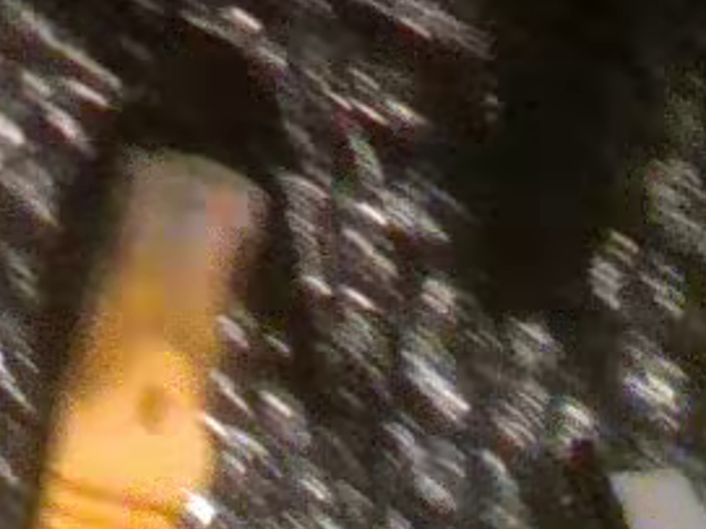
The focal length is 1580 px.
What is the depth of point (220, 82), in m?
0.14
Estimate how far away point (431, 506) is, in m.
0.16
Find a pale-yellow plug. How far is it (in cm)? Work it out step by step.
Location: (131, 452)
Edges: (55, 428), (211, 460)
Span in the image = sqrt((211 - 55)**2 + (460 - 428)**2) = 159 px
Actual span ~ 1.4 cm
Depth = focal length * actual span / span in the image = 1580 * 1.4 / 159 = 13.9 cm
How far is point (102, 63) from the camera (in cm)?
14.1
